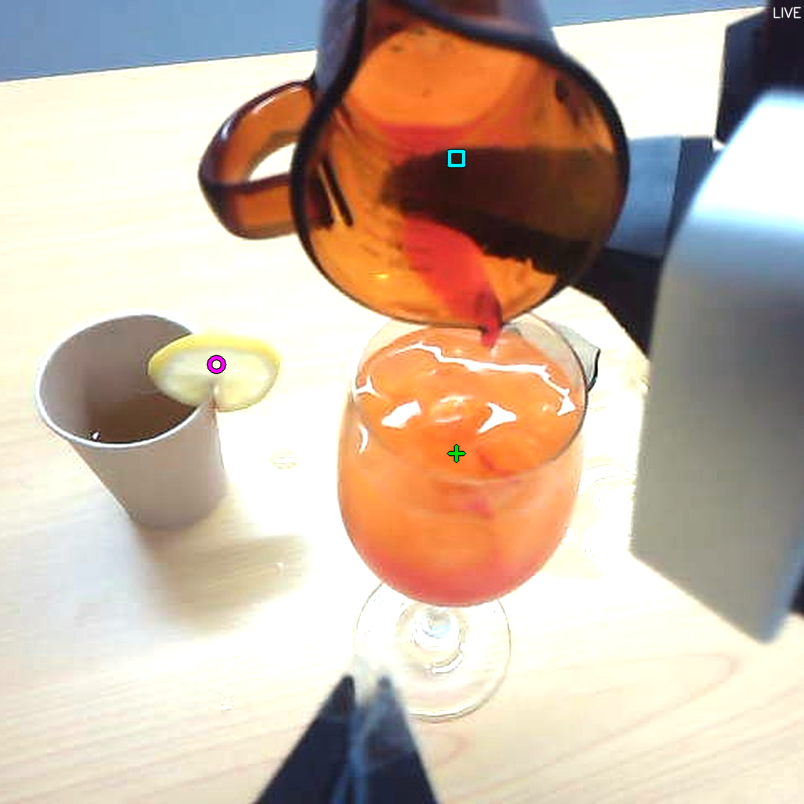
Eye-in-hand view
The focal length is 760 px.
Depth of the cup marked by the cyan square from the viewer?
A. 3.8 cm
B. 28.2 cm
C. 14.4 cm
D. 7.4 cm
C
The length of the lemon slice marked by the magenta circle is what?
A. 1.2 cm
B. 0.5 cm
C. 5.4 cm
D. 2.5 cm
C
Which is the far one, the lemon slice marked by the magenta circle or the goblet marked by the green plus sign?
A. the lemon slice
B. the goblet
A
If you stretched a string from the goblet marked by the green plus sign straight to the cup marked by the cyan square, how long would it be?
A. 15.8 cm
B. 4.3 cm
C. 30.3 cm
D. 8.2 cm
D
